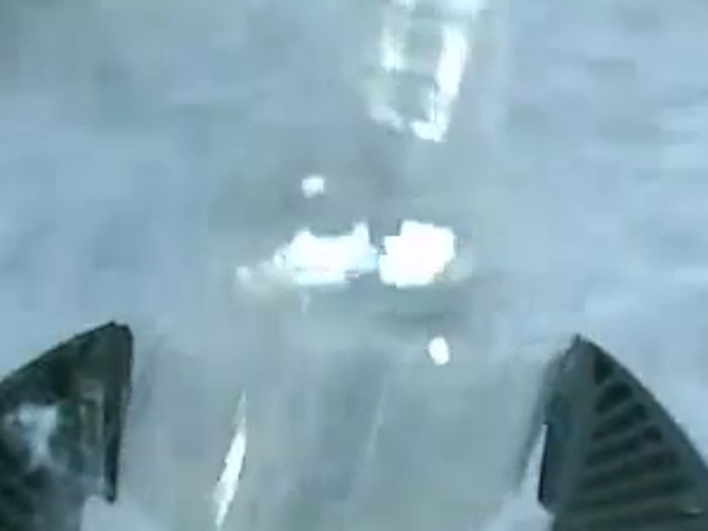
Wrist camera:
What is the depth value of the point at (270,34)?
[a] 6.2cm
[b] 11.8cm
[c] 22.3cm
b
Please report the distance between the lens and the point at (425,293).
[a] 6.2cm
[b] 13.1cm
b
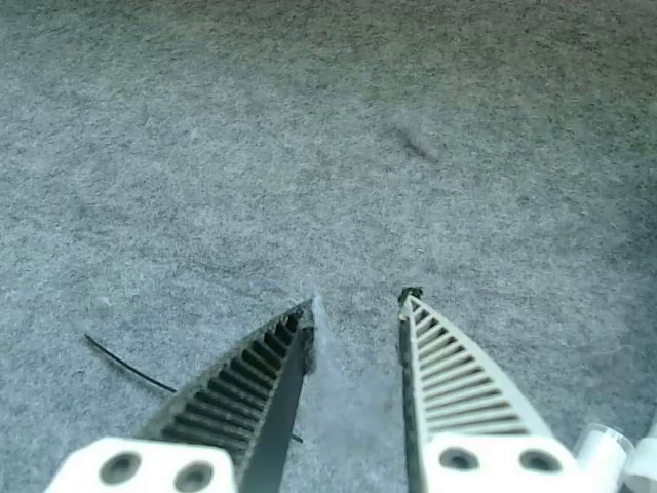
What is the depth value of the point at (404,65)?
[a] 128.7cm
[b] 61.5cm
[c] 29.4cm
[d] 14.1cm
c
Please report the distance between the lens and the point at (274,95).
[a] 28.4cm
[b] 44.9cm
a
